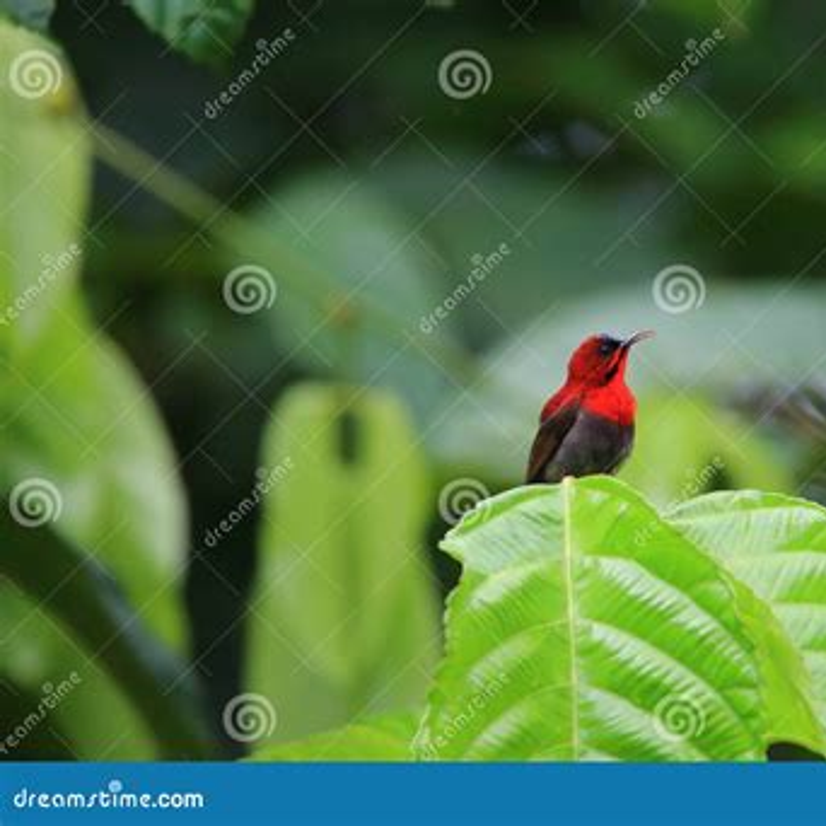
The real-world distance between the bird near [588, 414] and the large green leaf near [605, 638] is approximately 0.34 metres.
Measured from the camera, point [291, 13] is 1.72 metres away.
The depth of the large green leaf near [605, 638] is 0.99 metres.
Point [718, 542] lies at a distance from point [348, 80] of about 0.79 metres.
